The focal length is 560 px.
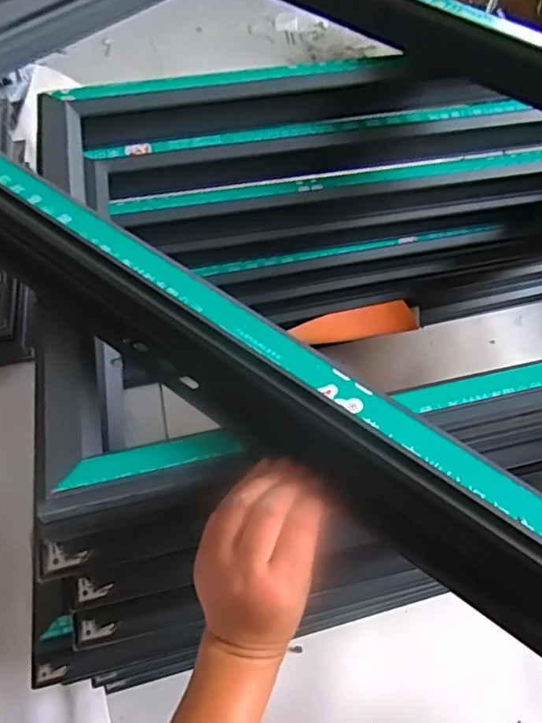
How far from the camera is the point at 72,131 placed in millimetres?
694

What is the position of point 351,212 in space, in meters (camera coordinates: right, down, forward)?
(0.138, -0.215, 0.895)

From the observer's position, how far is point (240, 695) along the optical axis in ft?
1.08

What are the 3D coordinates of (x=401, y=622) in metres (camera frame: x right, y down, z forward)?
(0.200, 0.397, 0.759)

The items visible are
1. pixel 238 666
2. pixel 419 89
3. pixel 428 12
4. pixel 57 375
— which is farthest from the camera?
pixel 419 89

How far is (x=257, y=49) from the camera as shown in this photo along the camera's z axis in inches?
75.96

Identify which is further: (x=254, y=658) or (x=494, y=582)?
(x=254, y=658)

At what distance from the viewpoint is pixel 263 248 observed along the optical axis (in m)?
0.92

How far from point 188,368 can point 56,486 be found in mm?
125

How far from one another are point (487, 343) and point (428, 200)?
0.37 m

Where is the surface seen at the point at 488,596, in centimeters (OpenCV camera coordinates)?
(13.5, 14.6, 30.4)

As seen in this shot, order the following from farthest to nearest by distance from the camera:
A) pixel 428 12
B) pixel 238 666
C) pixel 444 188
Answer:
pixel 444 188 → pixel 428 12 → pixel 238 666

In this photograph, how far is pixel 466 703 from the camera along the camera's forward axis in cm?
69.6

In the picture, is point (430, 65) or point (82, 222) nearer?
point (82, 222)

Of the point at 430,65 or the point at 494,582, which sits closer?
the point at 494,582

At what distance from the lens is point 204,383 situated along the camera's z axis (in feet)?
1.44

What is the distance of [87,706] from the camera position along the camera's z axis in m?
0.76

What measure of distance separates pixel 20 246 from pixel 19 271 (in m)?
0.02

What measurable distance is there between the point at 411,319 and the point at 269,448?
0.72m

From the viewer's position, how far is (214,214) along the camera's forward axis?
0.85 meters

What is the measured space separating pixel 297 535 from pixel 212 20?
6.759 feet

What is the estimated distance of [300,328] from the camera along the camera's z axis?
40.71 inches

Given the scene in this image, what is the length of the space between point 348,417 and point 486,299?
3.107 ft
